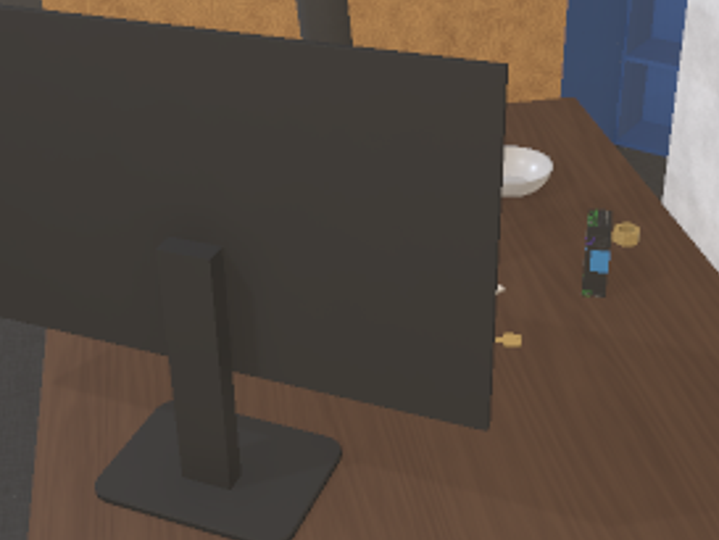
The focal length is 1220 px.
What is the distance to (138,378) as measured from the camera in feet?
4.59

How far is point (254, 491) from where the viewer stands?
1219mm

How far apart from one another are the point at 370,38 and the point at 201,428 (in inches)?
40.58

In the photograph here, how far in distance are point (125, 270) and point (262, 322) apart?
0.15 meters

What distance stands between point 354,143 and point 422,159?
0.193 ft

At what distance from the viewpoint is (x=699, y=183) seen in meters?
2.05

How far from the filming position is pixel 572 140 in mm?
1912

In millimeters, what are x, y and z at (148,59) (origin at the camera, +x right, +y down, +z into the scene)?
(-180, -180, 1026)

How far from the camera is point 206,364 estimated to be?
45.06 inches

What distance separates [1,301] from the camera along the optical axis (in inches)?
49.09

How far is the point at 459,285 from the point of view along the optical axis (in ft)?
3.37

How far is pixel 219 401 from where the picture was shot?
3.814 feet

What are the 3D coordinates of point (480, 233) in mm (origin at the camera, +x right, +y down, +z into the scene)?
(97, -30, 993)

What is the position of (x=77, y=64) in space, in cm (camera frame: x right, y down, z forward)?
(-24.9, -18.1, 105.7)

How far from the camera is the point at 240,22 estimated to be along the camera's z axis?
1.99 metres
